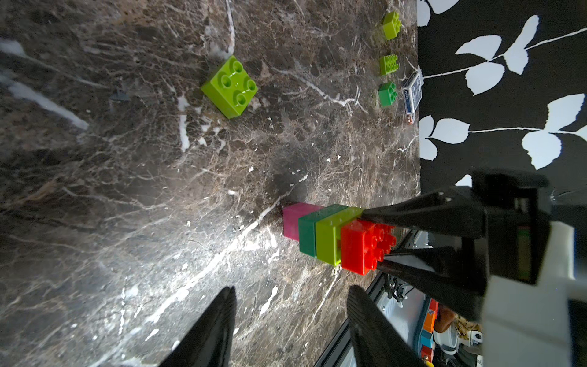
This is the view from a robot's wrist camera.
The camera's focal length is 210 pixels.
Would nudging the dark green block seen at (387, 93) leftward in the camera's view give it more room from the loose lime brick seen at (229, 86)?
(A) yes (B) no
(B) no
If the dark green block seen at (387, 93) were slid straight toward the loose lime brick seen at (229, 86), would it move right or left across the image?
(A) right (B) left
(B) left
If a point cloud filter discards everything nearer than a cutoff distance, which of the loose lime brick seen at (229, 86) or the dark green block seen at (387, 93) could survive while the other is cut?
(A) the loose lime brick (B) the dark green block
(B) the dark green block
